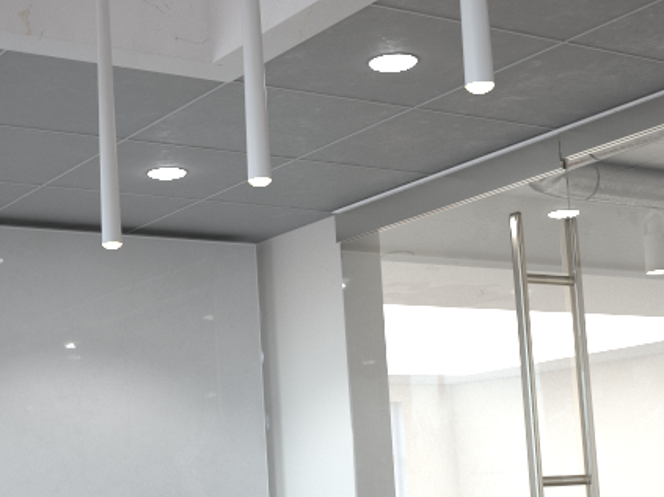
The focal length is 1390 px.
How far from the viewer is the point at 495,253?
7.50 m

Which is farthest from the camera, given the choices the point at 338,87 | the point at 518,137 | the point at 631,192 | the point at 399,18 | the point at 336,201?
the point at 336,201

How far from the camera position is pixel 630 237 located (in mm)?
6712

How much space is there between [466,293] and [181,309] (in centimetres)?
210

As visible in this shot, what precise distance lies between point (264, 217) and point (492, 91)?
8.74ft

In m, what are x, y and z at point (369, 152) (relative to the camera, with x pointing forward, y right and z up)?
(7.36, 0.20, 0.50)

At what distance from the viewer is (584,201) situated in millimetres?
6978

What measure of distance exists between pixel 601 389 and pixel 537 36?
1.95 m

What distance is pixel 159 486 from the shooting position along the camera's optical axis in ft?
28.0

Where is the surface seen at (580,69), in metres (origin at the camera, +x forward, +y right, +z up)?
(6.17, 1.09, 0.78)

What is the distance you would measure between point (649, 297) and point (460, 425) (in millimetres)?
1512

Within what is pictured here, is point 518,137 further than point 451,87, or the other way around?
point 518,137

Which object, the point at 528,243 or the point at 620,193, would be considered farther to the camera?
the point at 528,243

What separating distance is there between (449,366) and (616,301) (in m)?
1.29

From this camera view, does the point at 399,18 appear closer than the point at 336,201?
Yes

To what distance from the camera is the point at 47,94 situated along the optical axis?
606 centimetres

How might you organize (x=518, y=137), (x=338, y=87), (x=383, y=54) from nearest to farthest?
(x=383, y=54), (x=338, y=87), (x=518, y=137)

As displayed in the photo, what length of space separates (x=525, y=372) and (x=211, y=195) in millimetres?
2216

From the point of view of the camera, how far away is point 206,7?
5.78m

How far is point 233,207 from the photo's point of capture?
8444 millimetres

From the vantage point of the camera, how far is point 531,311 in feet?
23.7

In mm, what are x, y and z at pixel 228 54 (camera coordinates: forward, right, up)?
(5646, -416, 779)

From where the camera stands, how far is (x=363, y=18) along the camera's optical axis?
5.37m
